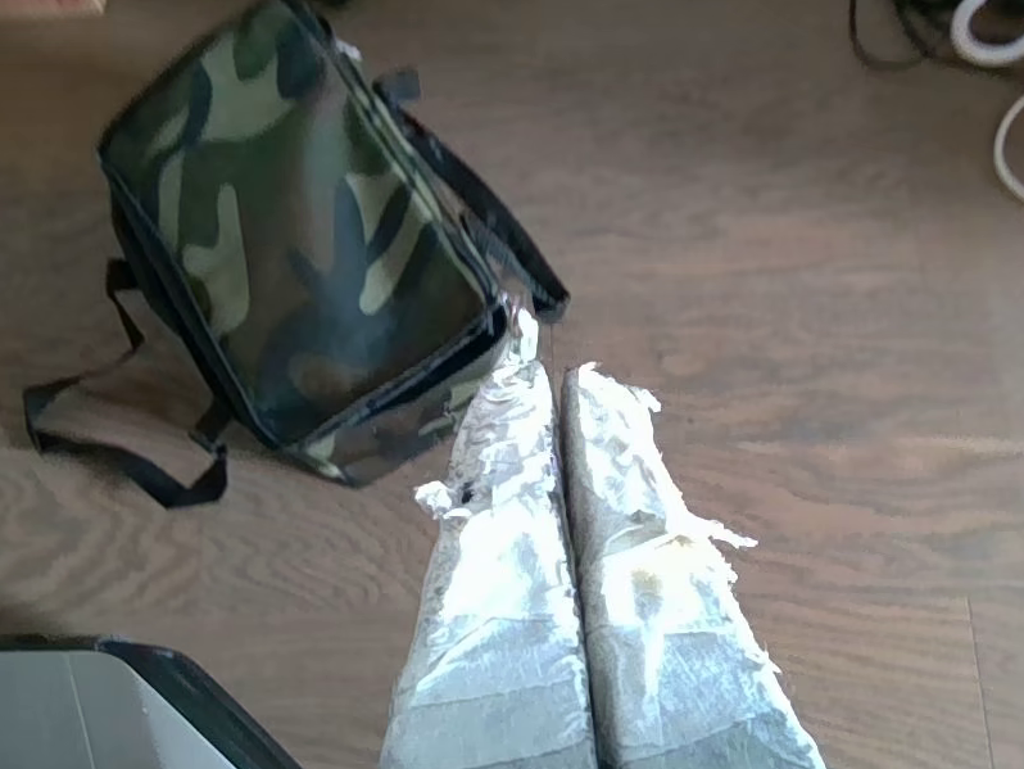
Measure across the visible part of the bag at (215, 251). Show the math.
Physical span: about 32.8 cm
Opposite edges: (103, 139), (417, 454)
Span in the image = sqrt((417 - 103)^2 + (454 - 139)^2) = 445 px
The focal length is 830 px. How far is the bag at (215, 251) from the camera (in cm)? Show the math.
Distance from the camera = focal length * physical span / span in the image = 830 * 32.8 / 445 = 61.2 cm
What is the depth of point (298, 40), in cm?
59.7
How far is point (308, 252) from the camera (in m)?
0.559
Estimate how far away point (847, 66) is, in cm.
75.9
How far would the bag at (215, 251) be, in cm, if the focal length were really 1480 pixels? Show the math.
Distance from the camera = focal length * physical span / span in the image = 1480 * 32.8 / 445 = 109.1 cm
